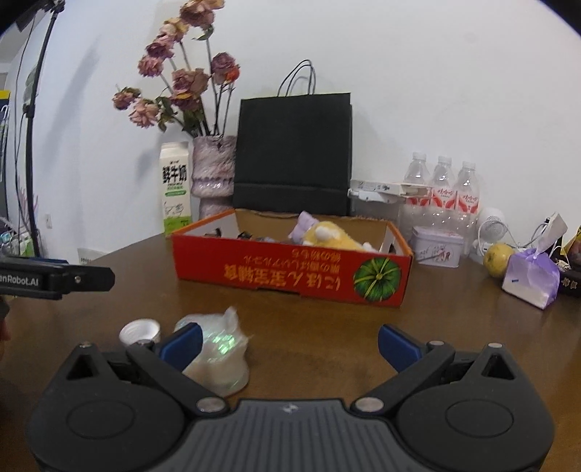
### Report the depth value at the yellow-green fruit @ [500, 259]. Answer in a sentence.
The distance between the camera and the yellow-green fruit @ [500, 259] comes out to 40.3 cm.

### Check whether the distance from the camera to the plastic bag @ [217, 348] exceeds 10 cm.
Yes

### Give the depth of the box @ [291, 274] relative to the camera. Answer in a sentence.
In camera coordinates, the box @ [291, 274] has a depth of 34.5 cm.

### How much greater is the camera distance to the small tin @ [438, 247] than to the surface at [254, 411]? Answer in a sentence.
The offset in depth of the small tin @ [438, 247] relative to the surface at [254, 411] is 42.6 cm.

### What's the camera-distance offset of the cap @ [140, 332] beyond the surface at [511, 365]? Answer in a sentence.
Compared with the surface at [511, 365], the cap @ [140, 332] is farther from the lens by 16.7 cm.

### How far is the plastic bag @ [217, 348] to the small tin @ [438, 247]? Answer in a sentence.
Measured in 3D, the distance from the plastic bag @ [217, 348] to the small tin @ [438, 247] is 46.9 cm.

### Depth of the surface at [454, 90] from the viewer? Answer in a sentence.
The surface at [454, 90] is at a depth of 47.1 cm.

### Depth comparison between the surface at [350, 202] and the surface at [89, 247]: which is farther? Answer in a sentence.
Seen from the camera, of the surface at [350, 202] and the surface at [89, 247] the further one is the surface at [89, 247].

